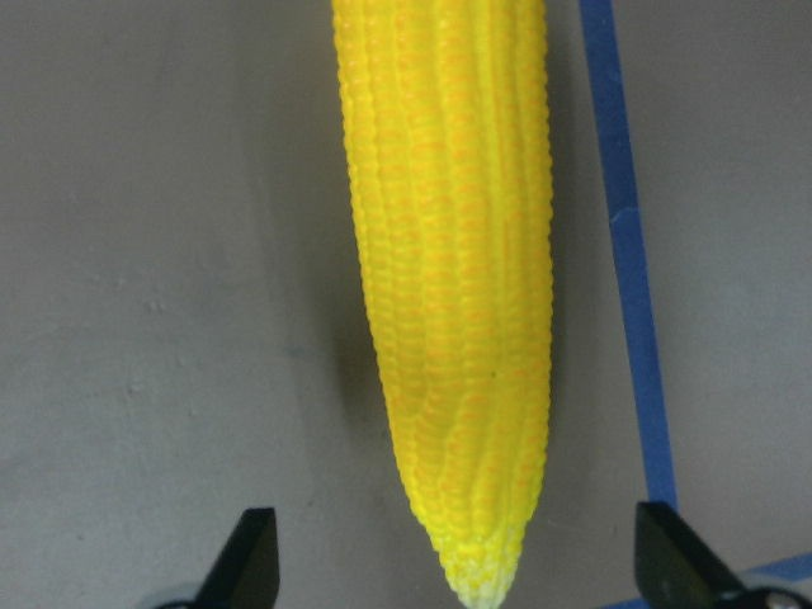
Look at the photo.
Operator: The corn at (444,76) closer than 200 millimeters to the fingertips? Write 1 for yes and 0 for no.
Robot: 1
